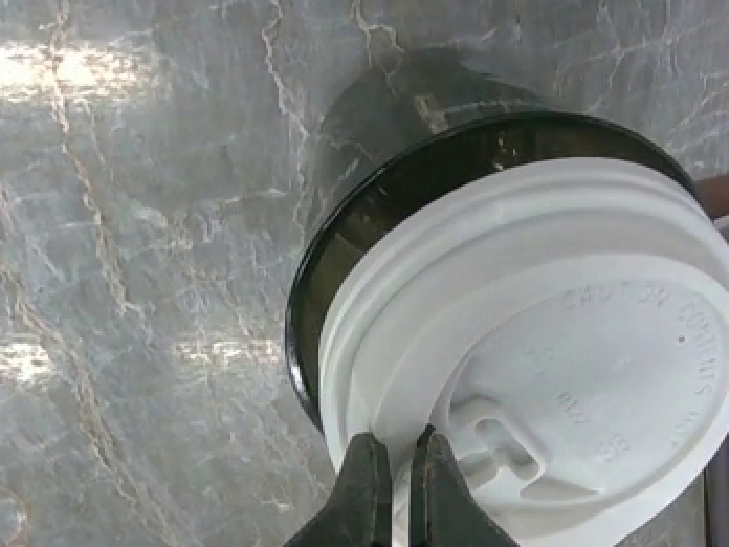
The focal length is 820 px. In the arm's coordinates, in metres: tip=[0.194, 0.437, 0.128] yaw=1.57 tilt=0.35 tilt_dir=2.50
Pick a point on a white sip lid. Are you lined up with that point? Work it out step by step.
White sip lid: pixel (535, 380)
Going straight down, the gripper lands at: (323, 197)
Offset right in the picture ~ 0.024 m
Offset up in the picture ~ 0.011 m, after correcting for the viewing angle (in raw pixels, the point is below the landing spot)
Picture right, in the arm's axes = (cos(yaw), sin(yaw)) = (cos(1.57), sin(1.57)) = (0.001, 1.000)
Picture up, in the arm's axes = (-sin(yaw), cos(yaw)) = (-1.000, 0.001)
Move = offset right * picture right + offset up * picture up = 0.024 * (0.001, 1.000) + 0.011 * (-1.000, 0.001) = (-0.011, 0.024) m
New position = tip + move = (0.194, 0.437) + (-0.011, 0.024) = (0.183, 0.461) m
Distance to move = sqrt((-0.011)**2 + 0.024**2) = 0.026 m
Lined up (within 0.02 m)? 0.026 >= 0.02, so no
